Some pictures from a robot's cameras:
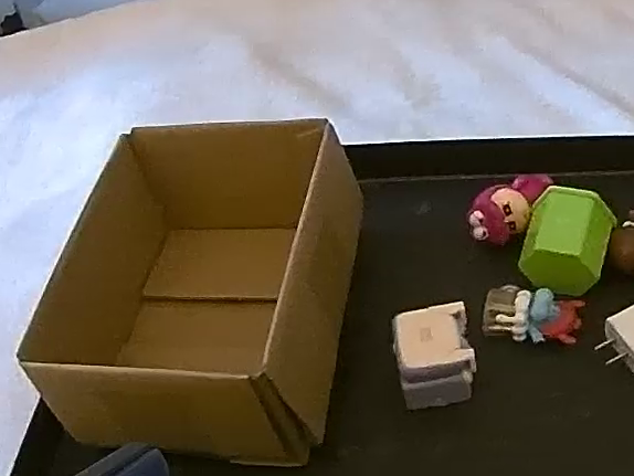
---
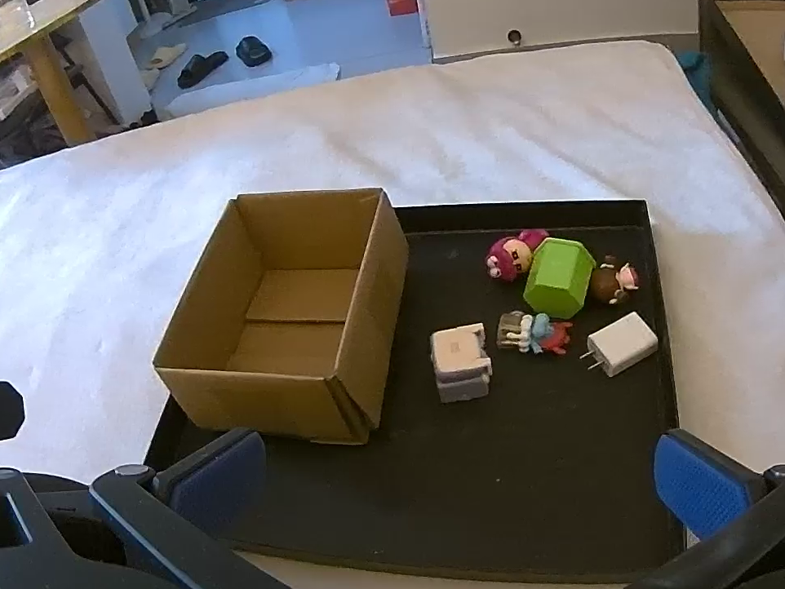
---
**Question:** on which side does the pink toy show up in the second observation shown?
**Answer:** Right.

